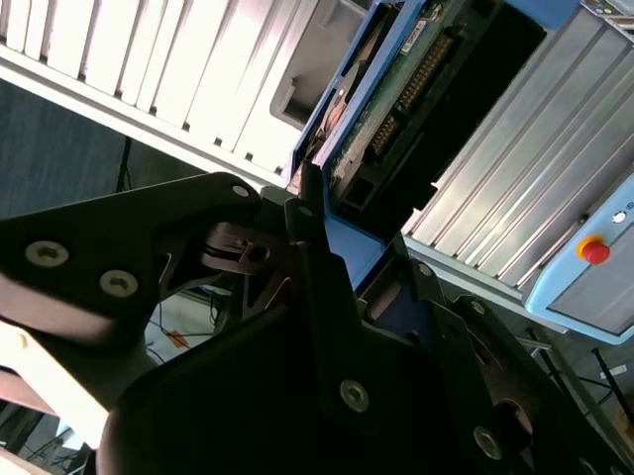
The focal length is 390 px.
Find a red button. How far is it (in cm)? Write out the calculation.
Pixel: (595, 251)
Edge pixels: (585, 245), (606, 260)
Span in pixels = sqrt((606 - 585)^2 + (260 - 245)^2) = 26 px
True span ≈ 3.2 cm
Depth = focal length * true span / span in pixels = 390 * 3.2 / 26 = 48.0 cm
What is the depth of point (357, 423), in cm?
6.2
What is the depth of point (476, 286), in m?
0.582
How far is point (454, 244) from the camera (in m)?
0.546
